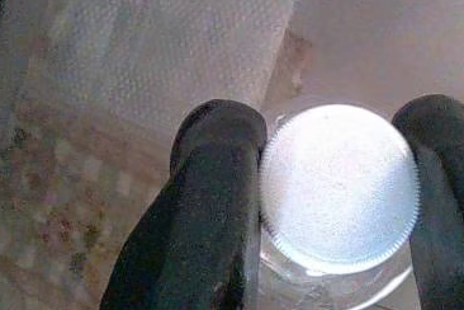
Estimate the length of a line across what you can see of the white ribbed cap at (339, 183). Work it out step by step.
True span ~ 2.8 cm
Endpoints: (339, 104), (339, 273)
Apparent span = 273 - 104 = 169 px
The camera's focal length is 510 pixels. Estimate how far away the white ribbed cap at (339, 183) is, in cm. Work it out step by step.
Distance = focal length * true span / apparent span = 510 * 2.8 / 169 = 8.4 cm
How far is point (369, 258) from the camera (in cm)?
8.2
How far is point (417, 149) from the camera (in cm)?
8.7
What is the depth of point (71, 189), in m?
0.770
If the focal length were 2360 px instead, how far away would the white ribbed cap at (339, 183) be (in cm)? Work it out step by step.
Distance = focal length * true span / apparent span = 2360 * 2.8 / 169 = 39.1 cm
